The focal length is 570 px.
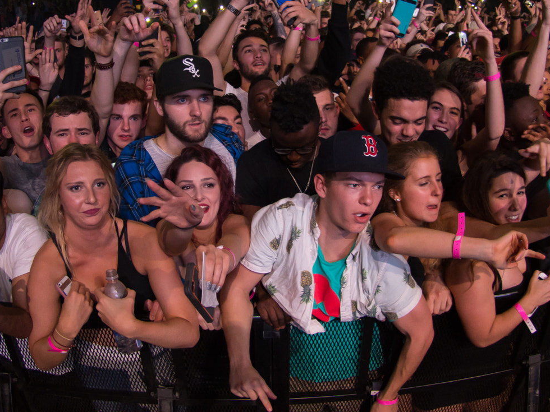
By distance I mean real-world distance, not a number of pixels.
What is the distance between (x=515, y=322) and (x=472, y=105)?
197 cm

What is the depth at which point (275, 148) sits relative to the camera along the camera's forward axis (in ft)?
8.29

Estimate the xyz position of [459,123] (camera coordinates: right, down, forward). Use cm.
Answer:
(108, -49, 338)

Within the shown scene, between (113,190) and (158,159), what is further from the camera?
(158,159)

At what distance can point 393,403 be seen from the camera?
87.6 inches

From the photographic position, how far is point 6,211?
267 cm

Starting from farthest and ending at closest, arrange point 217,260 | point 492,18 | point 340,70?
point 492,18
point 340,70
point 217,260

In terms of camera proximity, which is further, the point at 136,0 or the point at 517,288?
the point at 136,0

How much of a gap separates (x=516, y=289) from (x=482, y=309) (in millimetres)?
244

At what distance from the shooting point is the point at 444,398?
245cm

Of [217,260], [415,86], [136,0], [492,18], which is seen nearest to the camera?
[217,260]

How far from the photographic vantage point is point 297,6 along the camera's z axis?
140 inches

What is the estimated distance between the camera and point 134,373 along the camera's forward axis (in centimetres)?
221

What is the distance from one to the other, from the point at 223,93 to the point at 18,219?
1.42m

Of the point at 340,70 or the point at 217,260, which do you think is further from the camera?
the point at 340,70

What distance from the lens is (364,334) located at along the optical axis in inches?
84.0

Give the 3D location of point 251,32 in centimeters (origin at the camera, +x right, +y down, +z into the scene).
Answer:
(-17, -129, 412)

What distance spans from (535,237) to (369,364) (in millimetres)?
746

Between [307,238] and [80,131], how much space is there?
1.33m

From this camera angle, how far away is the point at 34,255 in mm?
2278

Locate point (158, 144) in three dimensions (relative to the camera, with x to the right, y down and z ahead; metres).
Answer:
(-0.56, -0.30, 2.71)

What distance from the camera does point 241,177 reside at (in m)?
2.61

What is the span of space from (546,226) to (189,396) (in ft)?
4.65
